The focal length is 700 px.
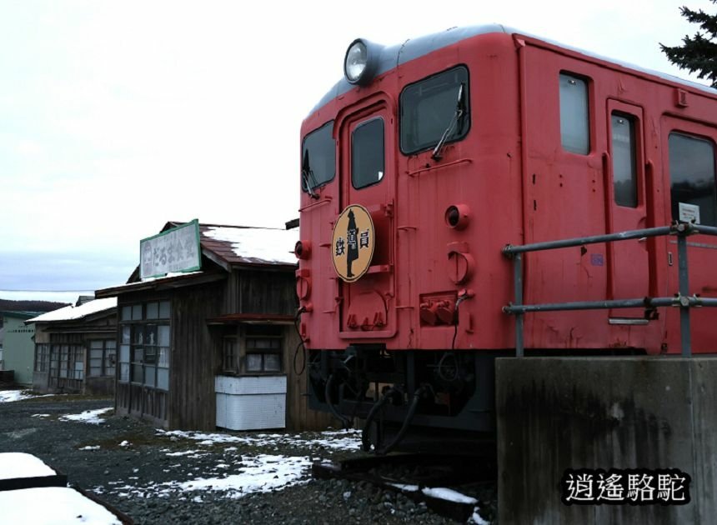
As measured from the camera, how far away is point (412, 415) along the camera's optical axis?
556 cm

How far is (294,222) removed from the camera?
17.5 m

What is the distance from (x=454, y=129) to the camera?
5.56 meters

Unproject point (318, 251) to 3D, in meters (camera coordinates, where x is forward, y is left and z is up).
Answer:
(7.05, 0.41, 0.11)

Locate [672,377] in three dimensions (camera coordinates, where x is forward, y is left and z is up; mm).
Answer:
(4090, -1842, -673)

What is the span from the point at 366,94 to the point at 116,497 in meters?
4.84

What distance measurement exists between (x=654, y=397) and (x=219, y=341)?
10086 mm

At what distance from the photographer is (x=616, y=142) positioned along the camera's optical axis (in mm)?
5953

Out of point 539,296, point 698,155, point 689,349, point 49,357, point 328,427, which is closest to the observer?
point 689,349

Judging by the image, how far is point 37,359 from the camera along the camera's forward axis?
31469 mm

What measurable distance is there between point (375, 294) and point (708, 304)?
2.76 meters

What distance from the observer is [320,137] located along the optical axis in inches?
288

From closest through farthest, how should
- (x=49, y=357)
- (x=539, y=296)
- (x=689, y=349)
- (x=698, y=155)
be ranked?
(x=689, y=349) < (x=539, y=296) < (x=698, y=155) < (x=49, y=357)

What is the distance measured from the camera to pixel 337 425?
529 inches

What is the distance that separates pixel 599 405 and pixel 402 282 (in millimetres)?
1990

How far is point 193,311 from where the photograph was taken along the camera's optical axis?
1361 cm

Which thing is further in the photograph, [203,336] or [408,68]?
[203,336]

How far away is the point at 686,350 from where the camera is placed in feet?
13.7

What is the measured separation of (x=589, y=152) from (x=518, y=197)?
35.7 inches

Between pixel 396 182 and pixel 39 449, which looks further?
pixel 39 449

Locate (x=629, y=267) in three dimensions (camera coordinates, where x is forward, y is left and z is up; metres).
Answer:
(5.72, -2.23, -0.04)

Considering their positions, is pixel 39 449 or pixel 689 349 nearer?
pixel 689 349

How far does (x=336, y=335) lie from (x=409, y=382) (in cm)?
107
